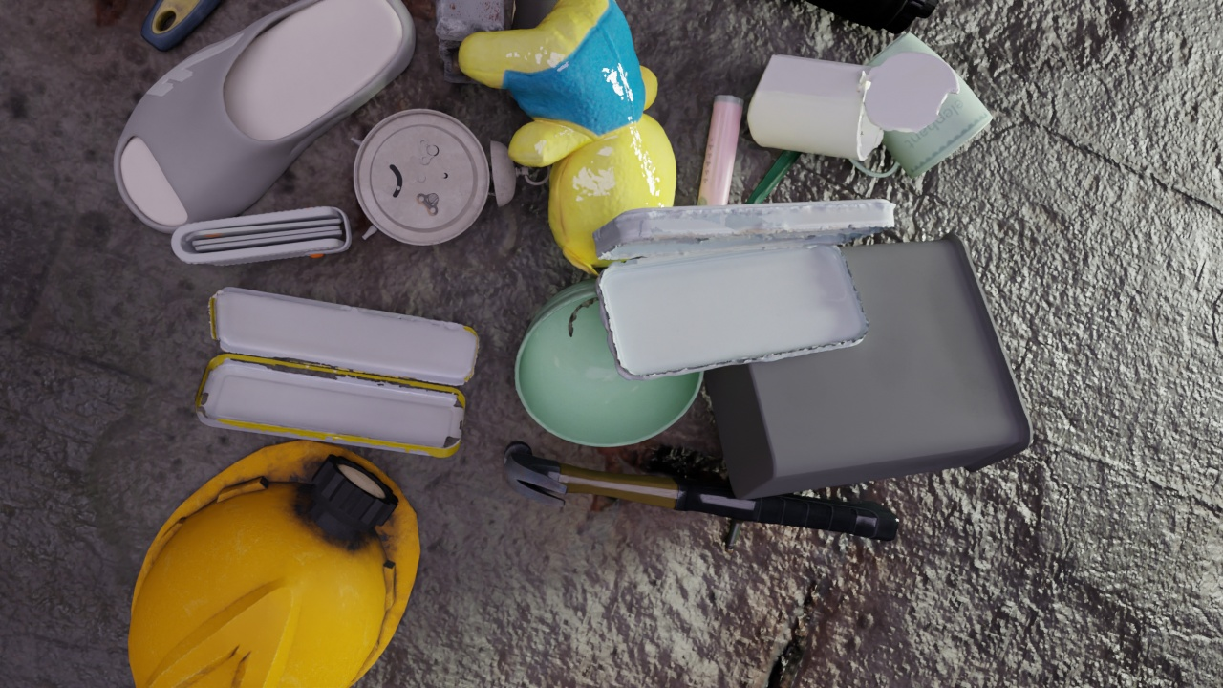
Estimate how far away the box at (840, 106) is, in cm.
70.7
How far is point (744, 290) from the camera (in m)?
0.57
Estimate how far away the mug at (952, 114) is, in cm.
76.4
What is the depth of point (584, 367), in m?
0.68
